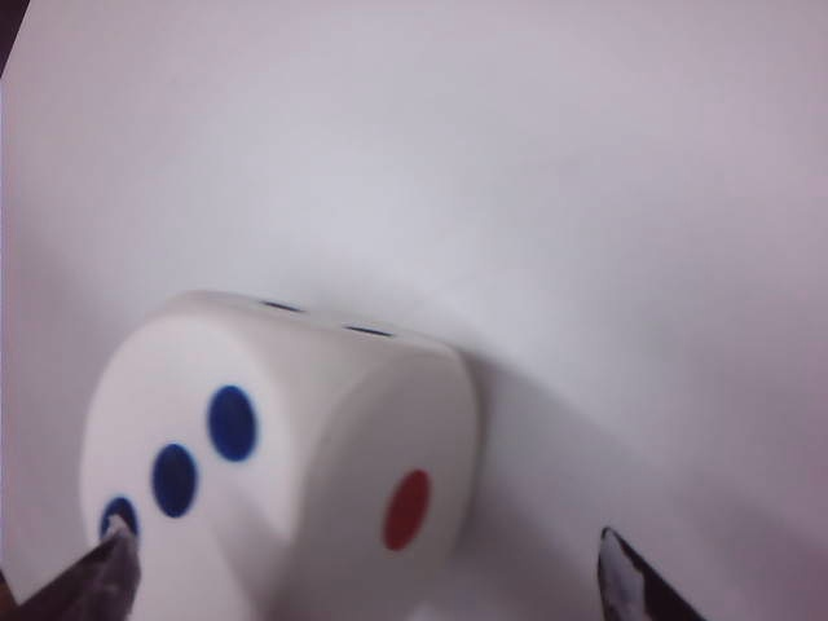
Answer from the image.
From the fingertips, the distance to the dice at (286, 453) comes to 1.2 in.
